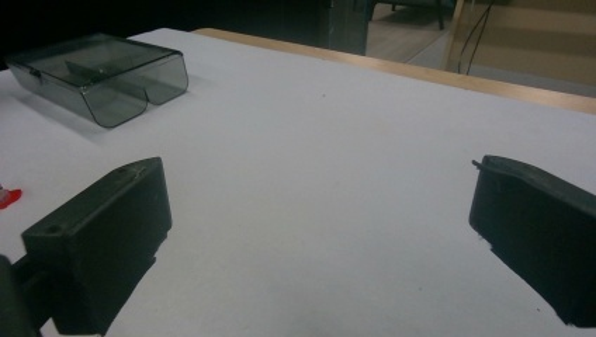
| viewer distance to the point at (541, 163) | 25.0cm |
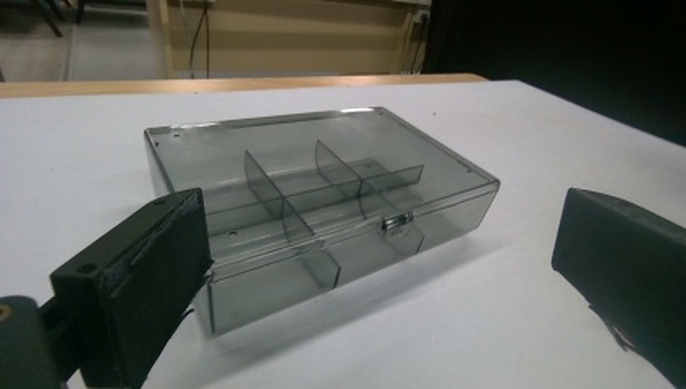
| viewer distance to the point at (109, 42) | 257.3cm |
